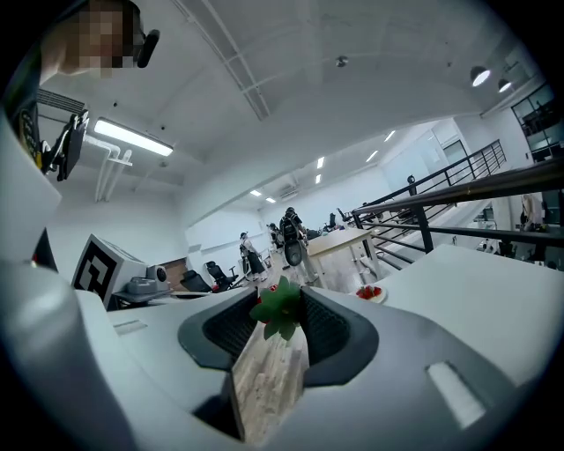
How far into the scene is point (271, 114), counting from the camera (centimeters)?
226.0 cm or so.
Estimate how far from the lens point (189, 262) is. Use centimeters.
About 280.7 cm.
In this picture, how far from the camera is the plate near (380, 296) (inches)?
I'd estimate 15.9 in.
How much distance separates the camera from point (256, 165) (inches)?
Depth: 96.2 in.
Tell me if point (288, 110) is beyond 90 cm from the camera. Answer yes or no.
yes
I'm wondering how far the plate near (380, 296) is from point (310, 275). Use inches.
My estimate is 91.2 in.
